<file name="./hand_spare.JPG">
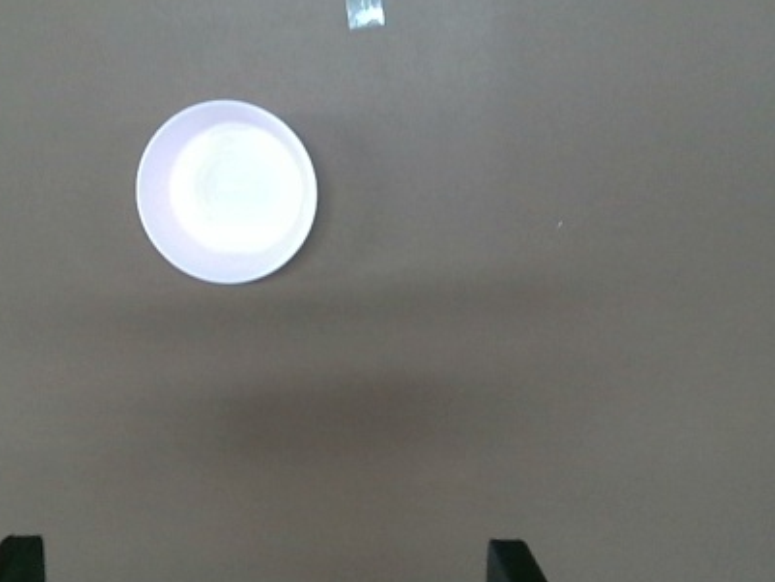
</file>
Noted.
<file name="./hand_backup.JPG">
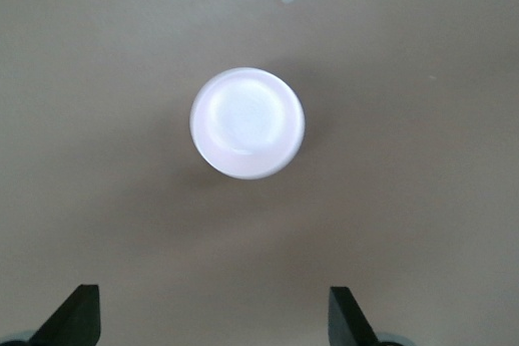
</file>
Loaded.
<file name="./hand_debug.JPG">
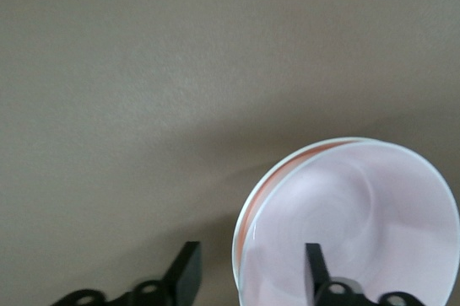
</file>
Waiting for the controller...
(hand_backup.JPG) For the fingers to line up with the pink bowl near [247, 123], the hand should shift 2 centimeters right.
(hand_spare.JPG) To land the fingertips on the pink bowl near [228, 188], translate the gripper 5 centimeters left, 9 centimeters up and 38 centimeters forward.
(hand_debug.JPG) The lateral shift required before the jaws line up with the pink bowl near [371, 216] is 7 centimeters right.
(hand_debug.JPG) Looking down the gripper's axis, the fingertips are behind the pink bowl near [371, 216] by 5 centimeters.
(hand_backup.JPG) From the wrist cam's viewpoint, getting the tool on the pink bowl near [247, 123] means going up.
